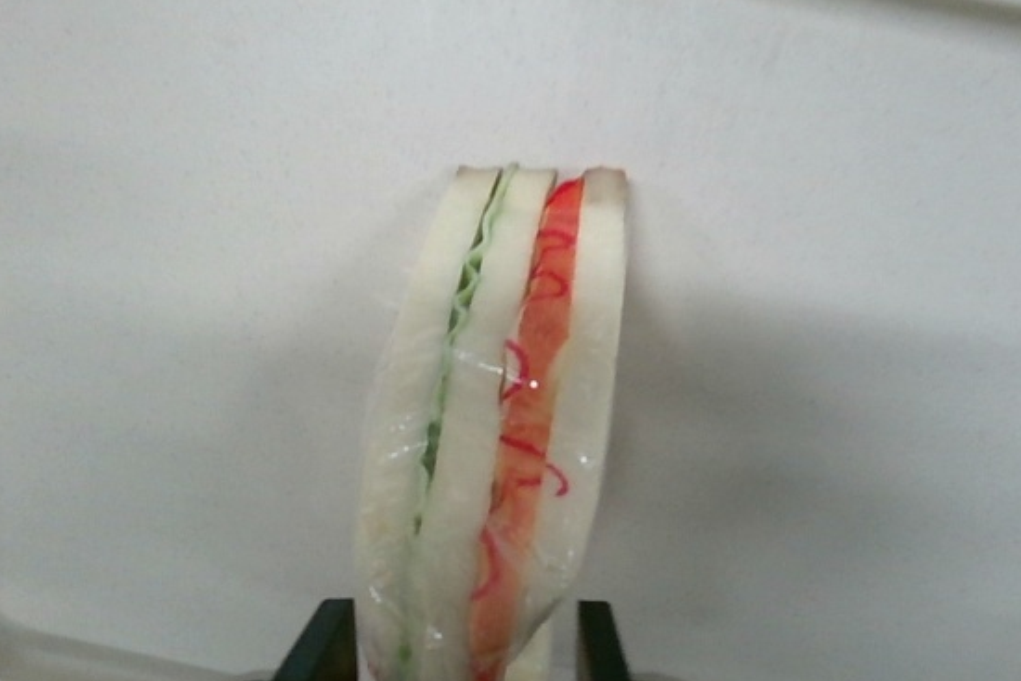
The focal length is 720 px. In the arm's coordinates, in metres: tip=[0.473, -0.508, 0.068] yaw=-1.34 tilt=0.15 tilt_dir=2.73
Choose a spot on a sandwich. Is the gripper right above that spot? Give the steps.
Sandwich: at (502, 431)
Where the gripper would land: (469, 633)
Gap right in the image ≈ 0.009 m
Gap up in the image ≈ 0.050 m
Image right, in the arm's axes = (cos(yaw), sin(yaw)) = (cos(-1.34), sin(-1.34)) = (0.229, -0.973)
Image up, in the arm's axes = (-sin(yaw), cos(yaw)) = (0.973, 0.229)
Move = gap right × image right + gap up × image up = 0.009 × (0.229, -0.973) + 0.050 × (0.973, 0.229) = (0.051, 0.003) m
Target = tip + move = (0.473, -0.508) + (0.051, 0.003) = (0.524, -0.505) m
Distance to move = √(0.051² + 0.003²) = 0.051 m
Lined up (within 0.02 m)? 0.051 ≥ 0.02, so no
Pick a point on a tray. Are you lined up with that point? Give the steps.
Tray: at (851, 227)
Where the gripper would land: (469, 633)
Gap right in the image ≈ 0.094 m
Gap up in the image ≈ 0.087 m
Image right, in the arm's axes = (cos(yaw), sin(yaw)) = (cos(-1.34), sin(-1.34)) = (0.229, -0.973)
Image up, in the arm's axes = (-sin(yaw), cos(yaw)) = (0.973, 0.229)
Move = gap right × image right + gap up × image up = 0.094 × (0.229, -0.973) + 0.087 × (0.973, 0.229) = (0.106, -0.072) m
Target = tip + move = (0.473, -0.508) + (0.106, -0.072) = (0.579, -0.580) m
Distance to move = √(0.106² + (-0.072)²) = 0.128 m
Lined up (within 0.02 m)? 0.128 ≥ 0.02, so no
